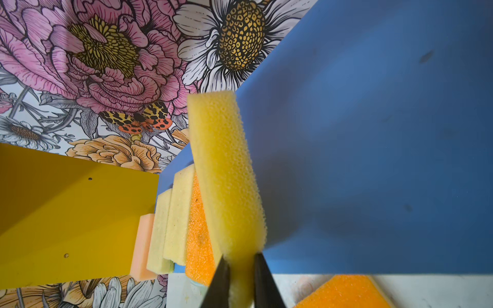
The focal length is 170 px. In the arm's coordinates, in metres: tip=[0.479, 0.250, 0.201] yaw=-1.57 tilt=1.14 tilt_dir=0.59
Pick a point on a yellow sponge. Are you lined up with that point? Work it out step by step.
Yellow sponge: at (235, 218)
Spot straight below the gripper: (289, 256)
Error right in the picture ≈ 0.013 m, after correcting for the viewing angle (in raw pixels, the point is left of the landing spot)
Error up in the picture ≈ 0.019 m
Picture right, in the arm's axes = (cos(yaw), sin(yaw)) = (cos(-1.57), sin(-1.57)) = (0.001, -1.000)
Picture up, in the arm's axes = (-sin(yaw), cos(yaw)) = (1.000, 0.001)
Move = error right * picture right + error up * picture up = 0.013 * (0.001, -1.000) + 0.019 * (1.000, 0.001) = (0.019, -0.013) m
New position = tip + move = (0.479, 0.250) + (0.019, -0.013) = (0.498, 0.237) m
Distance to move = sqrt(0.019^2 + (-0.013)^2) = 0.023 m
Lined up (within 0.02 m)? 0.023 >= 0.02, so no
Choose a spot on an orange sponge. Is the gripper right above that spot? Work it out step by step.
Orange sponge: at (201, 265)
Spot straight below the gripper: (289, 256)
Error right in the picture ≈ -0.089 m
Error up in the picture ≈ -0.011 m
Picture right, in the arm's axes = (cos(yaw), sin(yaw)) = (cos(-1.57), sin(-1.57)) = (0.001, -1.000)
Picture up, in the arm's axes = (-sin(yaw), cos(yaw)) = (1.000, 0.001)
Move = error right * picture right + error up * picture up = -0.089 * (0.001, -1.000) + (-0.011) * (1.000, 0.001) = (-0.011, 0.089) m
New position = tip + move = (0.479, 0.250) + (-0.011, 0.089) = (0.468, 0.339) m
Distance to move = sqrt((-0.011)^2 + 0.089^2) = 0.090 m
Lined up (within 0.02 m)? 0.090 >= 0.02, so no
